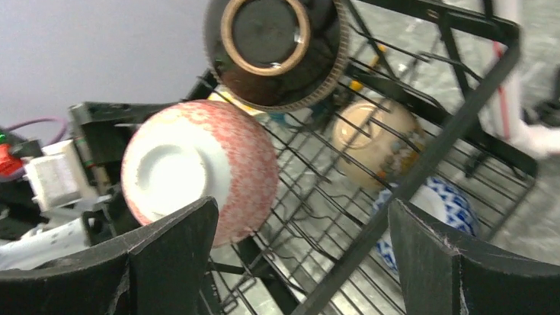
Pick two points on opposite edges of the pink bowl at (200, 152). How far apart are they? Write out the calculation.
Physical size ≈ 10.8 cm
Edge pixels: (127, 146), (276, 191)
Apparent size = √((276 − 127)² + (191 − 146)²) = 156 px
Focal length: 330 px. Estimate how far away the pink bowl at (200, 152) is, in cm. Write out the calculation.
Depth = focal length × physical size ÷ apparent size = 330 × 10.8 ÷ 156 = 22.8 cm
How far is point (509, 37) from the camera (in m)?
0.164
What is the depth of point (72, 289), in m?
0.062
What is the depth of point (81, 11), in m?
0.547
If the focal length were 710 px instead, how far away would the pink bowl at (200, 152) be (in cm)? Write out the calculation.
Depth = focal length × physical size ÷ apparent size = 710 × 10.8 ÷ 156 = 49.2 cm
